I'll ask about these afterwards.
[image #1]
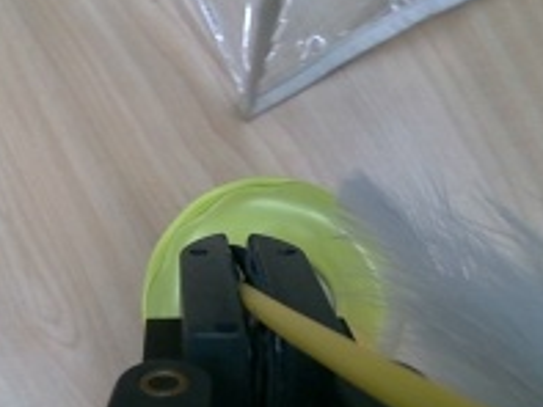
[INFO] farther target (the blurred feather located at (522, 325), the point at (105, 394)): blurred feather located at (522, 325)
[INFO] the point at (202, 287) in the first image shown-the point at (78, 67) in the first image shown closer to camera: point at (202, 287) in the first image shown
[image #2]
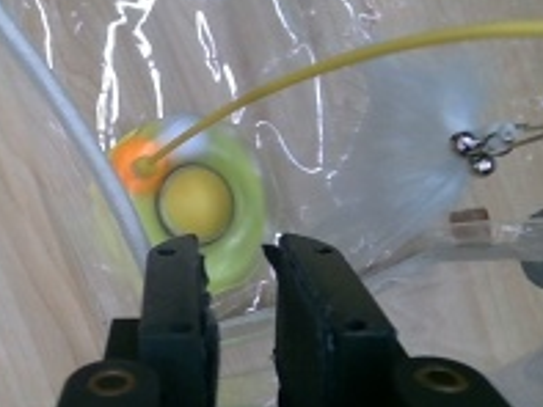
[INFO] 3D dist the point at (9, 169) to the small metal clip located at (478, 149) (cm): 27
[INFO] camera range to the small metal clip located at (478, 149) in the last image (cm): 37
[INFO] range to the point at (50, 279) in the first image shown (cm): 27
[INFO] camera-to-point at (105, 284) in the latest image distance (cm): 30
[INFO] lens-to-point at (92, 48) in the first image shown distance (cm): 29
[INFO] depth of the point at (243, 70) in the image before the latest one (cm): 30
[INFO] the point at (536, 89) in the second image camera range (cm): 39
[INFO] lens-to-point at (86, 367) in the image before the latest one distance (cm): 27
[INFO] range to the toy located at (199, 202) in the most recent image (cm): 31
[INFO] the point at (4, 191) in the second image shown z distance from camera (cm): 29
